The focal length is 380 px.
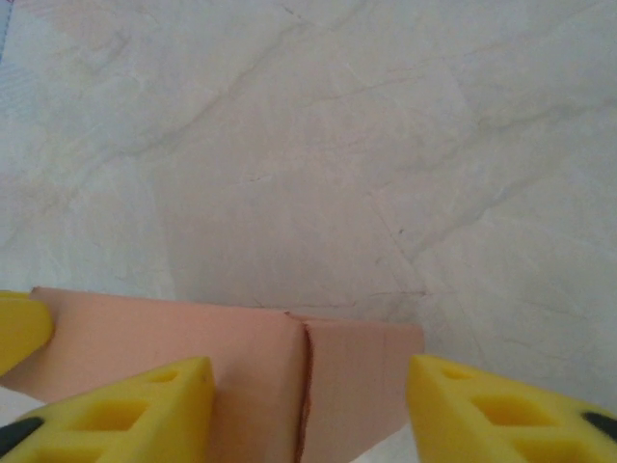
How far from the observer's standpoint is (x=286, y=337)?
0.10 metres

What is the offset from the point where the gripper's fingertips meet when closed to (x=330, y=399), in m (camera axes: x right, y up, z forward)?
(0.006, -0.011, 0.010)

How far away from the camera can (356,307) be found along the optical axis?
19.5 cm

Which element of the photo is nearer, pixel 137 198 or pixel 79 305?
pixel 79 305

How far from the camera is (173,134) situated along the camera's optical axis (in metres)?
0.30

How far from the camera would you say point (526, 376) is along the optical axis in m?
0.15

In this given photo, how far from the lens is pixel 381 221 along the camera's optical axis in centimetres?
19.5

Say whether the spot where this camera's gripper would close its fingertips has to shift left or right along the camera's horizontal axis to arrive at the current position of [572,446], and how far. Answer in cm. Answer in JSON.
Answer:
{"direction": "right", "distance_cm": 3.9}

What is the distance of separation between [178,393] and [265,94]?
217mm

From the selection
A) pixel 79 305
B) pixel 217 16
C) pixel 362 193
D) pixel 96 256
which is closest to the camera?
pixel 79 305

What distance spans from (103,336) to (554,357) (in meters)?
0.17

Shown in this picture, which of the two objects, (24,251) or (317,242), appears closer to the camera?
(317,242)

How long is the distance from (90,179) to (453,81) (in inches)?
12.77

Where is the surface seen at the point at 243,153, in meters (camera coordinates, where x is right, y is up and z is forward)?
(-0.041, 0.053, 0.253)

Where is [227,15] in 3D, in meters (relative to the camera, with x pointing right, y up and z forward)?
(-0.058, 0.164, 0.284)

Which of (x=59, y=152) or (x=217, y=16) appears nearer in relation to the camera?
(x=217, y=16)

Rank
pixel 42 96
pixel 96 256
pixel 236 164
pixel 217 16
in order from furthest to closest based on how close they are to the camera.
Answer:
1. pixel 42 96
2. pixel 96 256
3. pixel 217 16
4. pixel 236 164

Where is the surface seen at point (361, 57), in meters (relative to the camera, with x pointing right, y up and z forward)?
(0.033, 0.101, 0.216)

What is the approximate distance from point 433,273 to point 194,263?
162 millimetres

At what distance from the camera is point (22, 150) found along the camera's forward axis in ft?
1.47

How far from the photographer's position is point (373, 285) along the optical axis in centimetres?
19.2

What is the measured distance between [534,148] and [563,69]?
0.116ft

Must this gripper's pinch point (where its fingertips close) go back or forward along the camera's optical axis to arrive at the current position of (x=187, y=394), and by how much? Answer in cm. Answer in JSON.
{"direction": "back", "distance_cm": 1.7}

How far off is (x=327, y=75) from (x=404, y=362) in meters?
0.17

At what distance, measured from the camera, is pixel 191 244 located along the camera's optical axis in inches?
10.52

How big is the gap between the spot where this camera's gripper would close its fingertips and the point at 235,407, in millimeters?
21

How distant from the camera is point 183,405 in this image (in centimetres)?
7.3
